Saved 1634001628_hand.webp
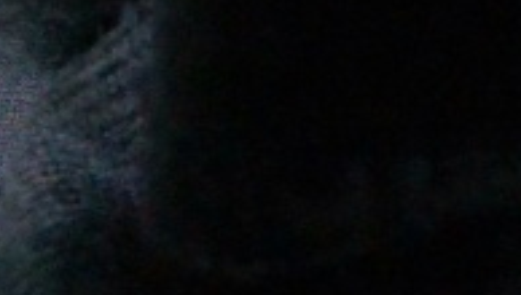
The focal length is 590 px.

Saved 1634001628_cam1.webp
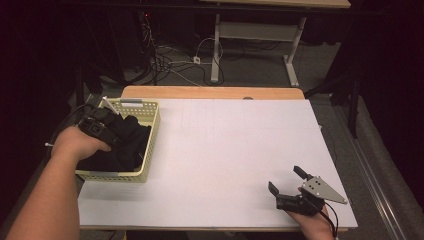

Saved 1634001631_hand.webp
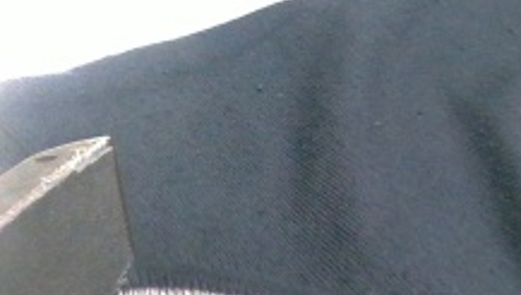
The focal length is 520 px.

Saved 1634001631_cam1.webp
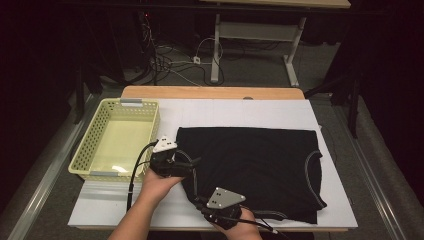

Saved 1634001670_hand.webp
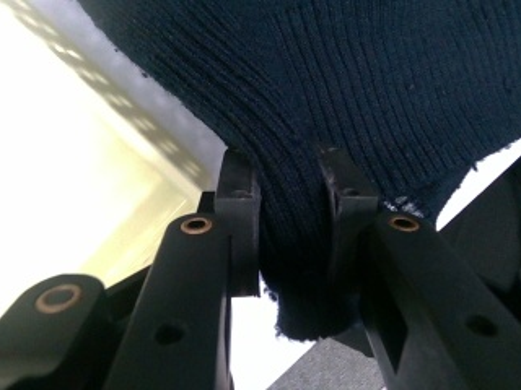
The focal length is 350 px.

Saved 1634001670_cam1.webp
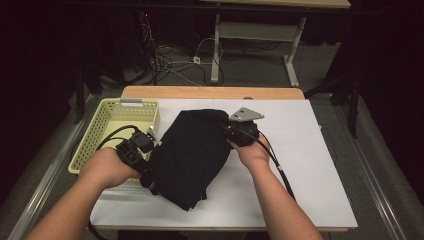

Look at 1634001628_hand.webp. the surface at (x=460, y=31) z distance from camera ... 52 mm.
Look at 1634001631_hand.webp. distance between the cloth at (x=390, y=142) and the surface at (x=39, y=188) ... 170 mm.
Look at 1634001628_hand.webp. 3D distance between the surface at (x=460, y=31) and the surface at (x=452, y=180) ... 14 mm.
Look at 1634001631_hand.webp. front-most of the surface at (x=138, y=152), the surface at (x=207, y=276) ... The surface at (x=207, y=276).
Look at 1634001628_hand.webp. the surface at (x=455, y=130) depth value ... 53 mm.
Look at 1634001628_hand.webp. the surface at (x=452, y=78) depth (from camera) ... 52 mm.
